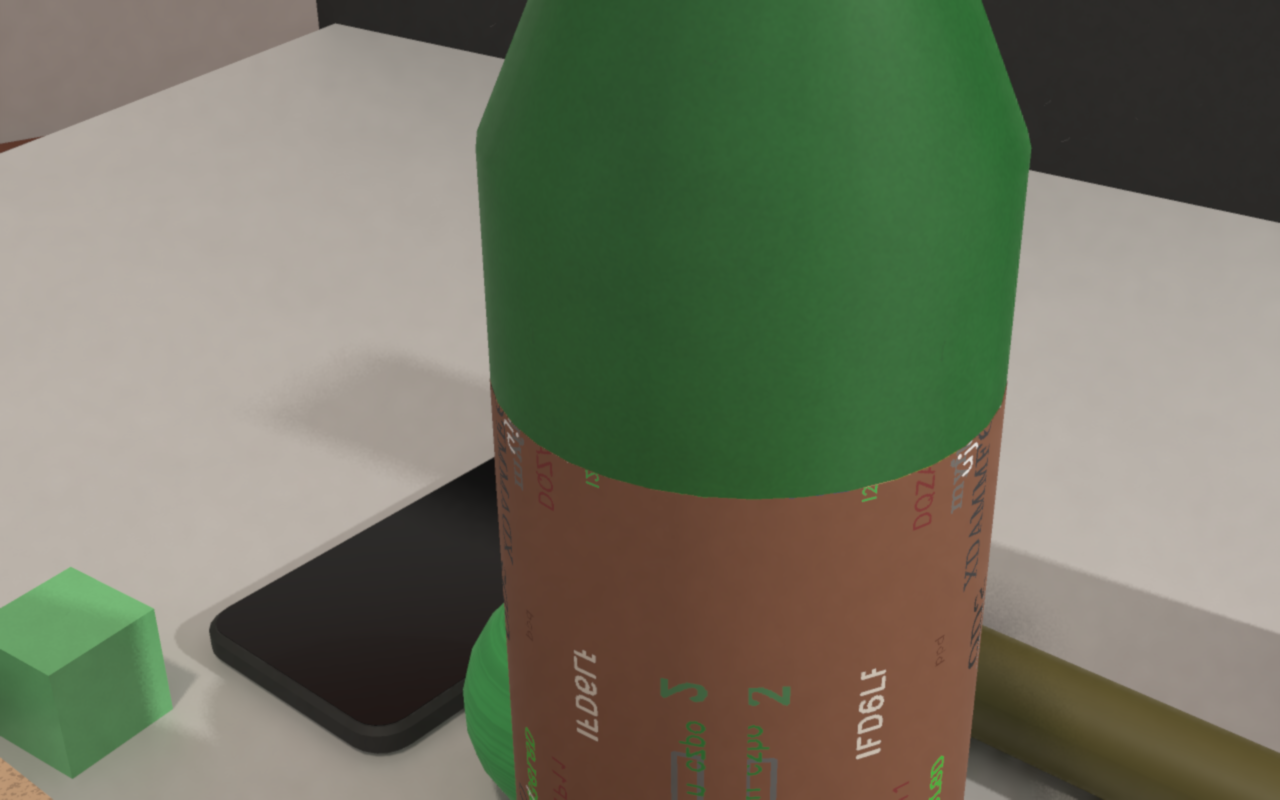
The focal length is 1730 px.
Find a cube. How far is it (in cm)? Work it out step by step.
Position in the image: (78, 671)
Endpoints: (23, 595), (125, 741)
Apparent span = √((125 − 23)² + (741 − 595)²) = 178 px
Real span ≈ 4.2 cm
Distance from the camera = focal length × real span / apparent span = 1730 × 4.2 / 178 = 40.8 cm
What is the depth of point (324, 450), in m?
0.526
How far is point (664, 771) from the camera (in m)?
0.250
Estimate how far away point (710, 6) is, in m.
0.204
